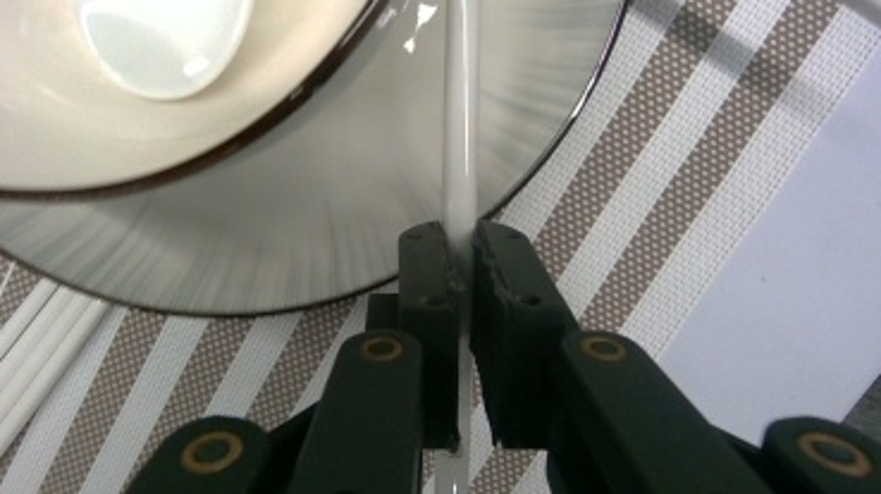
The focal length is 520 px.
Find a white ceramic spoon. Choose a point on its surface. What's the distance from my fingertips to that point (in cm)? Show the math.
Where the fingertips would meet: at (453, 265), depth ≈ 11.2 cm
White ceramic spoon: at (163, 15), depth ≈ 13.3 cm
Ahead = object depth - fingertip depth = 13.3 - 11.2 = 2.1 cm
Right of the fingertips ≈ -7.3 cm
Down from the fingertips ≈ -6.3 cm
Total distance = √(ahead² + right² + down²) = √(2.1² + (-7.3)² + (-6.3)²) = 9.9 cm
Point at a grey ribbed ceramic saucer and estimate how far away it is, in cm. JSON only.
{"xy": [385, 211], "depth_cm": 13.0}
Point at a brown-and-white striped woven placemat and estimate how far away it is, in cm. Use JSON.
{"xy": [681, 153], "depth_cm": 13.7}
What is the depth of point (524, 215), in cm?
14.1
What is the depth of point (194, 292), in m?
0.119
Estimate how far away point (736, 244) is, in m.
0.140
